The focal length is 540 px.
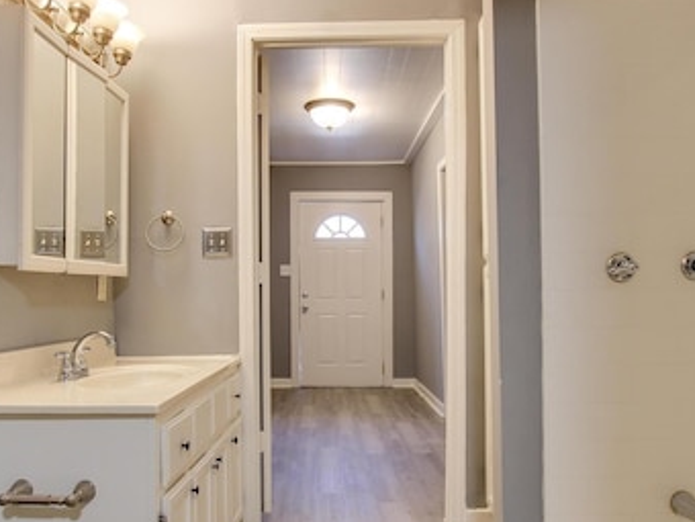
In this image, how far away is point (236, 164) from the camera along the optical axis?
2.29m

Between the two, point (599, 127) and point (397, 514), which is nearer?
point (599, 127)

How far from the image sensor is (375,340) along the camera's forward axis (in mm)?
5848

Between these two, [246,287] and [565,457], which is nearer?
[565,457]

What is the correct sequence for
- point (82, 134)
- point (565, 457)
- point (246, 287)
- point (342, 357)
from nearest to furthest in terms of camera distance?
1. point (565, 457)
2. point (82, 134)
3. point (246, 287)
4. point (342, 357)

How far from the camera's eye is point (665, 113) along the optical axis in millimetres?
1461

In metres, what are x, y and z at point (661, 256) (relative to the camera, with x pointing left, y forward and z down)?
(-0.83, 1.43, -0.01)

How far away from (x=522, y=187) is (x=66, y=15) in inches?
61.4

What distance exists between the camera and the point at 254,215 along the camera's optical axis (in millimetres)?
2304

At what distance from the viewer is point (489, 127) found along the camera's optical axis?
1.49 metres

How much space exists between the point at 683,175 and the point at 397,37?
1.31m

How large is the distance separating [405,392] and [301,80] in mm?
3305

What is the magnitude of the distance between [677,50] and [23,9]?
5.83ft

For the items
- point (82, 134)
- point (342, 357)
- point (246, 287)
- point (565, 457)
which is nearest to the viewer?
point (565, 457)

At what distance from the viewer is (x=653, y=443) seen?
1.40m

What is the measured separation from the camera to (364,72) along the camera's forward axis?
3609mm

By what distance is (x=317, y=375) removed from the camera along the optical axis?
5.82 metres

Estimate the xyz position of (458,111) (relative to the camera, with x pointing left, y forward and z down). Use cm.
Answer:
(-46, 229, -61)

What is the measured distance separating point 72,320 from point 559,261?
5.28 ft

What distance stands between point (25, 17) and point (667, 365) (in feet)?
6.50

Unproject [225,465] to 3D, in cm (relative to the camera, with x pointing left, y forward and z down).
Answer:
(43, 188, 73)

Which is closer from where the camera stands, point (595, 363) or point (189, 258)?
point (595, 363)

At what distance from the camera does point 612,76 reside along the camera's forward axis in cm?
147
